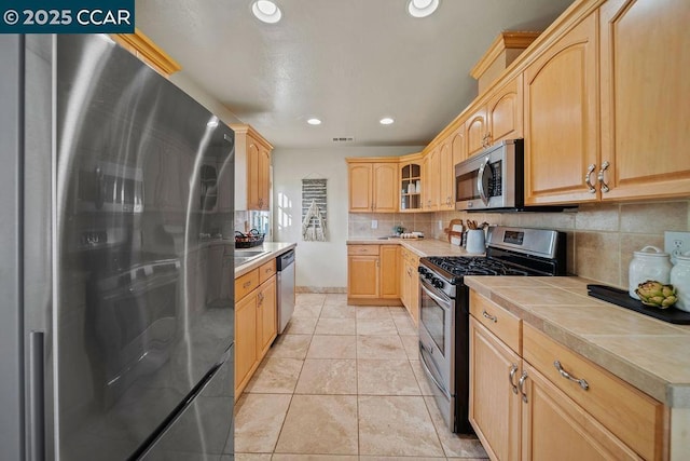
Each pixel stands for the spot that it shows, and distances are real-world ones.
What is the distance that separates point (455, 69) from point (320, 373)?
2.68 m

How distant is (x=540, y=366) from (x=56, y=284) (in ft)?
4.41

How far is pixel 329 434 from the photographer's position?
5.24 feet

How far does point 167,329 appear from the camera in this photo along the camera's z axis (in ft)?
2.51

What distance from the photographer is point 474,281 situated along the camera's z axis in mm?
1446

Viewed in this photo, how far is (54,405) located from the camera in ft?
1.58

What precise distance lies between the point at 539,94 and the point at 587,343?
1254 mm

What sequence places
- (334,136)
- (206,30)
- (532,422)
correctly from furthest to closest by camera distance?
(334,136) → (206,30) → (532,422)

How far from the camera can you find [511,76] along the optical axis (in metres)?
1.64

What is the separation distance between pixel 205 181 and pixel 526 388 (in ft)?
4.60

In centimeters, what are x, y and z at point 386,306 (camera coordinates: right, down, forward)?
(60, 109, 396)

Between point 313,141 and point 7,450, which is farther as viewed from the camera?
point 313,141

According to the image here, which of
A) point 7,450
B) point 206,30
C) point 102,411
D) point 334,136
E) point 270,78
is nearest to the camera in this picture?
point 7,450

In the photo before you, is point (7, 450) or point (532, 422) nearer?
point (7, 450)

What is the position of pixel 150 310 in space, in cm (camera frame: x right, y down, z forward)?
(-49, 20, 70)

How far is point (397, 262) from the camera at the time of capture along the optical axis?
12.8ft

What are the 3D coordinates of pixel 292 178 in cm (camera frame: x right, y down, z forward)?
(-88, -87, 461)

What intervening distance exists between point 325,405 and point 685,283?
186cm

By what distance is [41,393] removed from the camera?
0.47m

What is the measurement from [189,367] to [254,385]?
1.42 metres

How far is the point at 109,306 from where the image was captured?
22.8 inches

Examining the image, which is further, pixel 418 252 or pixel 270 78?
pixel 418 252

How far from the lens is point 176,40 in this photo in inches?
72.1
